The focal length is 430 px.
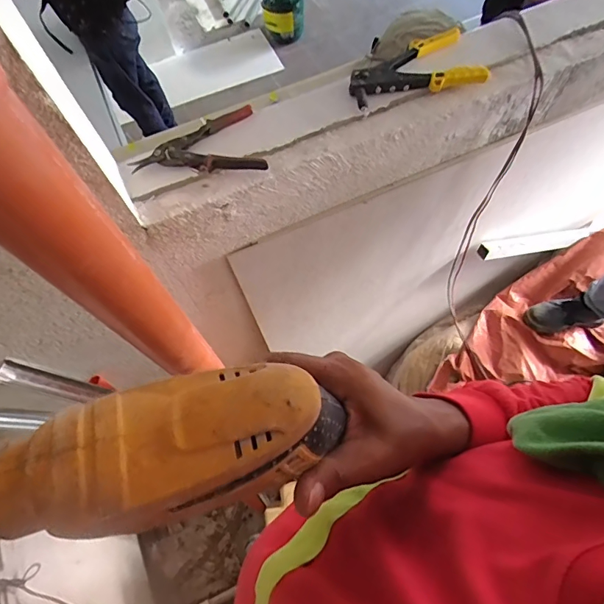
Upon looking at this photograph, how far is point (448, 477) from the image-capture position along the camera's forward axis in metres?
0.27

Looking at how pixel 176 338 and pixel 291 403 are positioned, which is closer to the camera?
pixel 291 403

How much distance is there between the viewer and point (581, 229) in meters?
1.46

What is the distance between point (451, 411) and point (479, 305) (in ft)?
4.37

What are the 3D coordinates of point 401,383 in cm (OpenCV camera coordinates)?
(34.3, 28.2, 147.3)

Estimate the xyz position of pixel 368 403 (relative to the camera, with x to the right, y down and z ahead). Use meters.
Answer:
(0.040, 0.061, 0.255)

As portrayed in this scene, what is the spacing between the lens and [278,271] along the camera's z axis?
100.2 centimetres

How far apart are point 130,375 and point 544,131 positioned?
113.3cm

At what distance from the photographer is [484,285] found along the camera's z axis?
1438 millimetres

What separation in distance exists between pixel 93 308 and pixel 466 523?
52.8 centimetres

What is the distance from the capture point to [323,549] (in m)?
0.29

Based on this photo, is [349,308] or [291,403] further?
[349,308]

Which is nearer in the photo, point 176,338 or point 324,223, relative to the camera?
point 176,338

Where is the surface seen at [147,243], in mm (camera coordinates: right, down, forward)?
(-268, -102, 737)

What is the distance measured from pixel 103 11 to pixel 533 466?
2045 mm

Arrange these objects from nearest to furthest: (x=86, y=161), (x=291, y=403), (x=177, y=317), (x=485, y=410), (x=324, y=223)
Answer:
(x=291, y=403)
(x=485, y=410)
(x=86, y=161)
(x=177, y=317)
(x=324, y=223)

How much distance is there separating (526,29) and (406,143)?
276mm

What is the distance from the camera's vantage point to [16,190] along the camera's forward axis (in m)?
0.38

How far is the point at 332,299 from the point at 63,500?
1049 mm

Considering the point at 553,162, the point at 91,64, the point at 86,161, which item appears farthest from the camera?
the point at 91,64

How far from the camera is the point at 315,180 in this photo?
78.5 cm

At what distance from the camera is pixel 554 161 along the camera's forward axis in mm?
1106

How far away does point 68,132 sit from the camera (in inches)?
19.99
